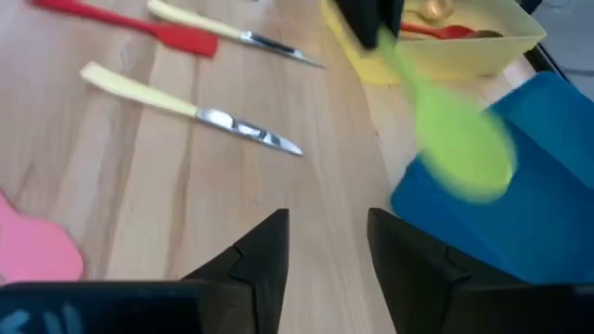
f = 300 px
After releasing the cream handle at pixel 195,19, which way in the camera image should the wrist move to get to the pink spatula at pixel 40,255, left or right? left
Looking from the camera, where would a wedge on the cream handle at pixel 195,19 stop it from drifting sideways into the green spoon at pixel 465,142, left or right? right
If I'm facing the camera, should I look to my right or left of the pink spatula at pixel 40,255 to find the green spoon at pixel 465,142? left
Suppose a laser rangefinder on the camera measures both. Which reflection returns sooner, the cream handle at pixel 195,19 or the green spoon at pixel 465,142? the green spoon
If the cream handle at pixel 195,19 gets picked up only if it is not closer to the camera than the pink spatula at pixel 40,255, does the cream handle at pixel 195,19 get picked up? yes
